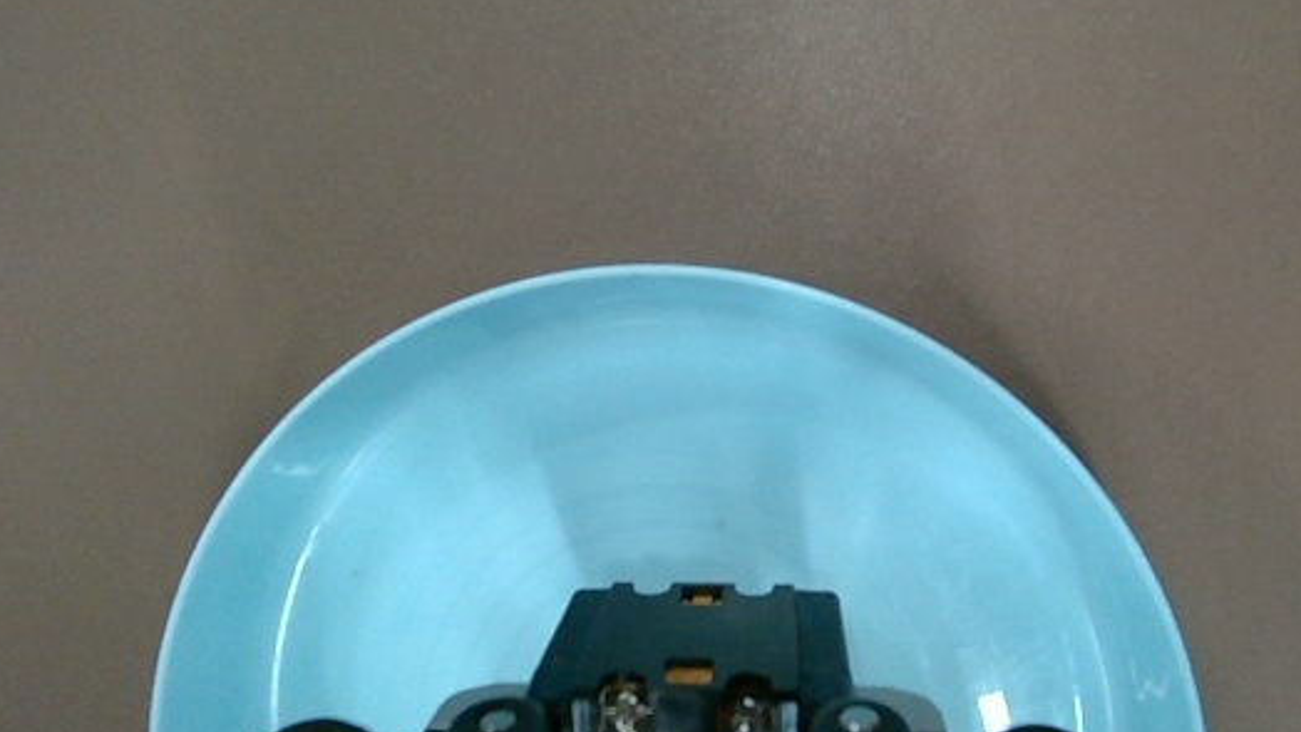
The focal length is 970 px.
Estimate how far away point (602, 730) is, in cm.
12.6
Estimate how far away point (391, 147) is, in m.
0.18
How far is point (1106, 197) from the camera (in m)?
0.18
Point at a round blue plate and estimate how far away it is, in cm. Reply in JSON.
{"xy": [646, 425], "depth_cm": 17.6}
